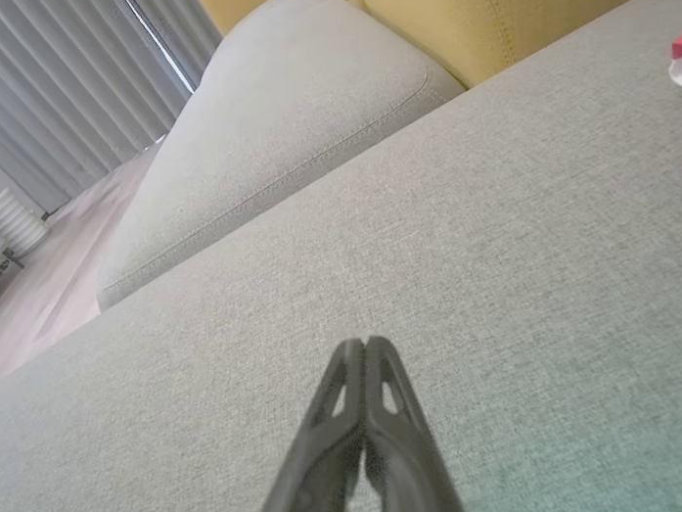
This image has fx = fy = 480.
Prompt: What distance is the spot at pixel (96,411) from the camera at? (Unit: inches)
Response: 11.1

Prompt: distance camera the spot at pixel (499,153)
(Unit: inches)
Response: 10.2

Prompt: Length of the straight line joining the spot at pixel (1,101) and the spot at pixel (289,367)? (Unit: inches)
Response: 164.2

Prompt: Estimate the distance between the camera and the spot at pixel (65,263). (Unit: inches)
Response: 96.0

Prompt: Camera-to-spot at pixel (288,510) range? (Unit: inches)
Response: 2.4

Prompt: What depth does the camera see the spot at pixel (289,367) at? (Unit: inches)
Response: 8.4

